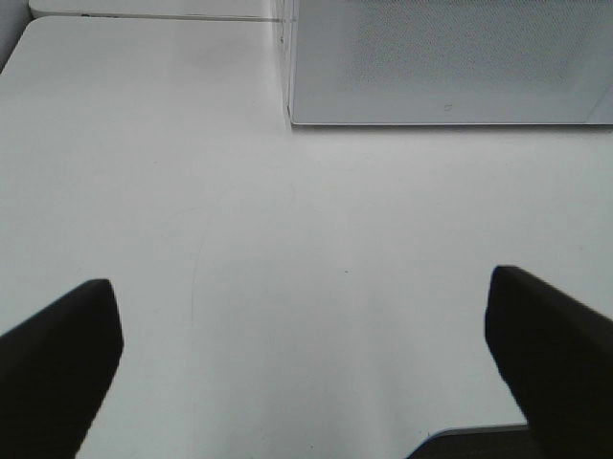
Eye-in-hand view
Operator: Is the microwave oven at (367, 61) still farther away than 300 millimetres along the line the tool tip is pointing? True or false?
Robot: true
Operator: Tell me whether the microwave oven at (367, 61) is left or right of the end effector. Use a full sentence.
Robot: The lateral correction needed for the microwave oven at (367, 61) is to the right.
